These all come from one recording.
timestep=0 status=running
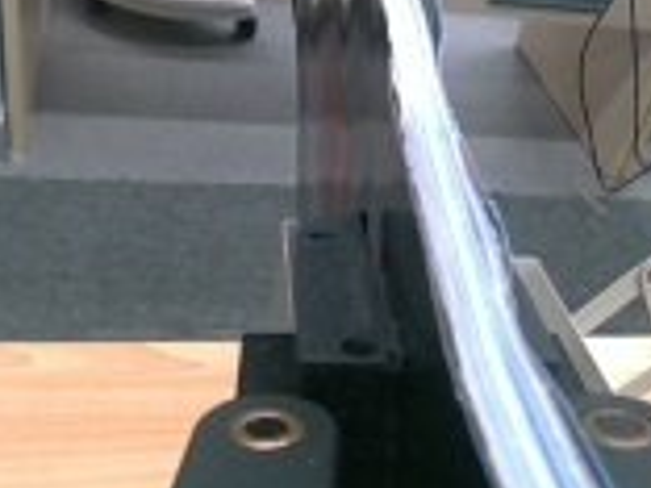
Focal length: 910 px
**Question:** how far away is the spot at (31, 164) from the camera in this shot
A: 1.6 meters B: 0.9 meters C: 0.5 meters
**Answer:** A

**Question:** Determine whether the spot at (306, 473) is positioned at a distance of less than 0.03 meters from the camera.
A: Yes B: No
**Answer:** B

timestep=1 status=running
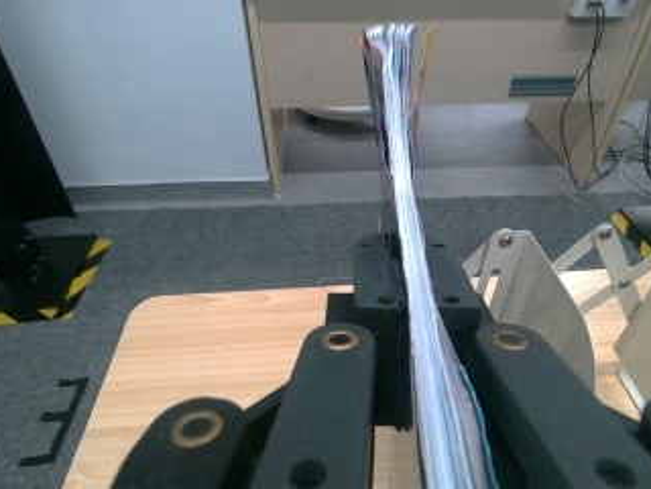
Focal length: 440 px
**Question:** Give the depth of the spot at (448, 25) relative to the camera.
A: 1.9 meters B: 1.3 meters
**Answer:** B

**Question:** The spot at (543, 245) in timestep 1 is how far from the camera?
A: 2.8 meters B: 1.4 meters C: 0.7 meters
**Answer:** B

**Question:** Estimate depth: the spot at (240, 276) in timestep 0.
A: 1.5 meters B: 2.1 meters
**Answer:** A

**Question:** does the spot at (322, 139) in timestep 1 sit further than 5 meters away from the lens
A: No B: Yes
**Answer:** A

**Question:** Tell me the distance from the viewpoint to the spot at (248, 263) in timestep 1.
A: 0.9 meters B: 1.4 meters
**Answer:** B

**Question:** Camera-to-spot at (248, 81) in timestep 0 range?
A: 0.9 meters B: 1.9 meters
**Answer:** B

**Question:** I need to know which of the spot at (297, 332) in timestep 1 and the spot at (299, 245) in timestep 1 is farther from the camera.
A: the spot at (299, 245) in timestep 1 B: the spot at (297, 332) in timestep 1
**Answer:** A

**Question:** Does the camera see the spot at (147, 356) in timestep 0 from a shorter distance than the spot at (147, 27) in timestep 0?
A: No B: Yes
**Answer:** B

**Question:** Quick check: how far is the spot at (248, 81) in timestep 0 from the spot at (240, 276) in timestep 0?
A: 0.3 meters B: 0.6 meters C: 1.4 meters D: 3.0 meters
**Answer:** B

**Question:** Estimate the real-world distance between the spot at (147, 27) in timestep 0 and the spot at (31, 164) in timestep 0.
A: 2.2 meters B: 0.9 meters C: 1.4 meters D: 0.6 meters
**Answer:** D

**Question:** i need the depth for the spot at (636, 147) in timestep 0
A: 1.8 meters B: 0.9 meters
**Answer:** A

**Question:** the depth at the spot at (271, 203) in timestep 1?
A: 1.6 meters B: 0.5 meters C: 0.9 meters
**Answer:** A

